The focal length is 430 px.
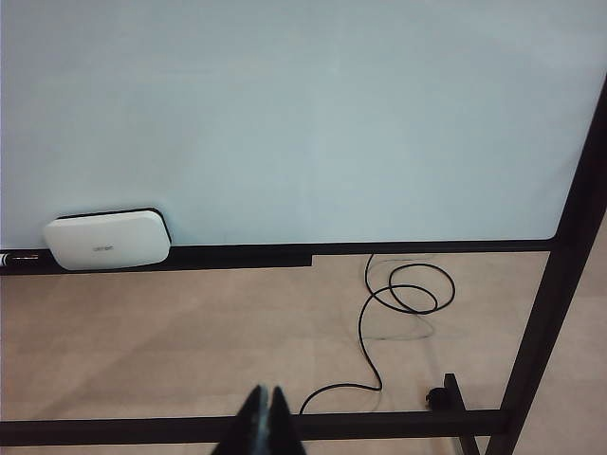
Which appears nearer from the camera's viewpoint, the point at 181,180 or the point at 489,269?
the point at 181,180

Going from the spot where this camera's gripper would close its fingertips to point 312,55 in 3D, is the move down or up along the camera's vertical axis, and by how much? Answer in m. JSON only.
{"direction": "up", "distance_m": 0.190}

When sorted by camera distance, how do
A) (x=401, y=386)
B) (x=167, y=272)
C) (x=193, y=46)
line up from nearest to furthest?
(x=193, y=46)
(x=401, y=386)
(x=167, y=272)

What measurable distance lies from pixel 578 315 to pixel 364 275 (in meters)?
0.648

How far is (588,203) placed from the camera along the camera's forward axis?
450mm

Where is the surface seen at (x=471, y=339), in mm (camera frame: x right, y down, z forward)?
(463, 324, 1231)

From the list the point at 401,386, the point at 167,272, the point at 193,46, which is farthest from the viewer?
the point at 167,272

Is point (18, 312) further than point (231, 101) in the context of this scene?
Yes

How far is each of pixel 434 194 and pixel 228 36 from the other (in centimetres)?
25.8

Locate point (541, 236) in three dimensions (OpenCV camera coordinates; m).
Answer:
(0.262, 0.012, 0.489)

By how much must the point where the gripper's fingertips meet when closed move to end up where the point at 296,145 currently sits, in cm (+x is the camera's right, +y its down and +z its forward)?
(-0.4, -11.8, 33.8)

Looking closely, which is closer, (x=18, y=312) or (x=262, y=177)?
(x=262, y=177)

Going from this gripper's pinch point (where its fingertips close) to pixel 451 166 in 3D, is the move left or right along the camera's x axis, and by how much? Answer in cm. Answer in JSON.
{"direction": "right", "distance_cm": 15.5}

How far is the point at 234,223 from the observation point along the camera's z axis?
48.5cm

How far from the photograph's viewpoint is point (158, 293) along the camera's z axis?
1474 millimetres

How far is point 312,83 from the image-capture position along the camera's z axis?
1.314 feet

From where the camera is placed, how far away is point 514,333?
1.243 metres

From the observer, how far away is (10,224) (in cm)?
49.2

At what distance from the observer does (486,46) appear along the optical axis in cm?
38.1

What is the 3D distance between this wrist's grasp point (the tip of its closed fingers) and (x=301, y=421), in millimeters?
663

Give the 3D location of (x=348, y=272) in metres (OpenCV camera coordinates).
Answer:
(0.139, 0.163, 1.513)

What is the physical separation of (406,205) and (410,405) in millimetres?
773

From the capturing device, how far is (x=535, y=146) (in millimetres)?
430

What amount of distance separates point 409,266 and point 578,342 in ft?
1.764

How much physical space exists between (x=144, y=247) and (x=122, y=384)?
2.852ft

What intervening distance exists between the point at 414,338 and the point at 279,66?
102.9 cm

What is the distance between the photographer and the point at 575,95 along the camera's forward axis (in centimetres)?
40.3
